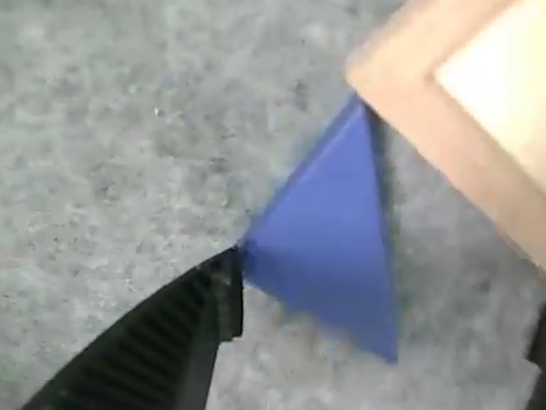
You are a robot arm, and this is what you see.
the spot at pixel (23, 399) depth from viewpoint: 17 cm
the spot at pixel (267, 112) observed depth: 12 cm
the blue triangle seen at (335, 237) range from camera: 12 cm
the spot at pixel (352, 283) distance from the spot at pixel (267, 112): 4 cm
